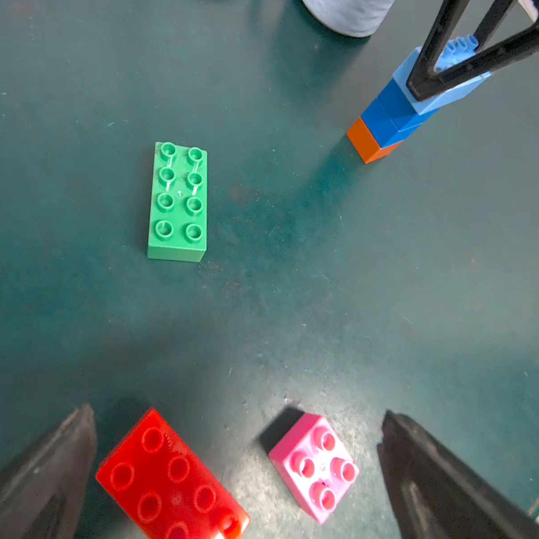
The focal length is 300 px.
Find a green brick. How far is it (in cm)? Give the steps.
Pixel: (177, 200)
Opposite edges: (176, 260), (183, 146)
Span in the image = sqrt((183 - 176)^2 + (260 - 146)^2) = 114 px
True span ≈ 6.6 cm
Depth = focal length * true span / span in the image = 300 * 6.6 / 114 = 17.4 cm
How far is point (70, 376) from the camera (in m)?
0.145
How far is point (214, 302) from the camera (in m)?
0.176
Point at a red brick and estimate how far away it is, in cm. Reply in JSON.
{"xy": [171, 475], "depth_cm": 12.6}
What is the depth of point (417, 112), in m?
0.206
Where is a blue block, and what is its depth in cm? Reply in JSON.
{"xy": [390, 121], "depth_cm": 22.3}
